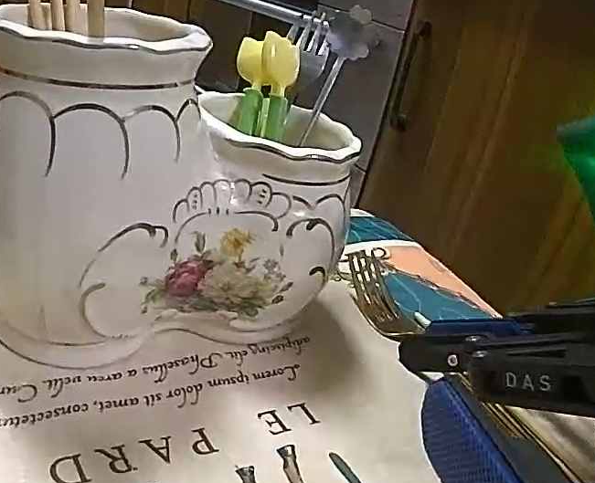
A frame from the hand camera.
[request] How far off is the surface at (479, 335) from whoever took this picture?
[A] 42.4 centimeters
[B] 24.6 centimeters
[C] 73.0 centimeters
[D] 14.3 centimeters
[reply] [B]
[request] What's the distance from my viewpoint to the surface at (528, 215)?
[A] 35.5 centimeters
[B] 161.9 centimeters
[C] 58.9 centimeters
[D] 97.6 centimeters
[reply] [C]
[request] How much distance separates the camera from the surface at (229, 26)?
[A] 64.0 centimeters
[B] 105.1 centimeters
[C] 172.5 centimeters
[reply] [B]
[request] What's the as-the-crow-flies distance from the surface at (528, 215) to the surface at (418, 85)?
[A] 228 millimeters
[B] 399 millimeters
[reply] [A]
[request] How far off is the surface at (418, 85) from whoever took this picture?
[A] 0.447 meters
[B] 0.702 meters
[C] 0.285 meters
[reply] [B]
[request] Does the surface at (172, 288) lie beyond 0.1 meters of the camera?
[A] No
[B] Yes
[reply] [B]
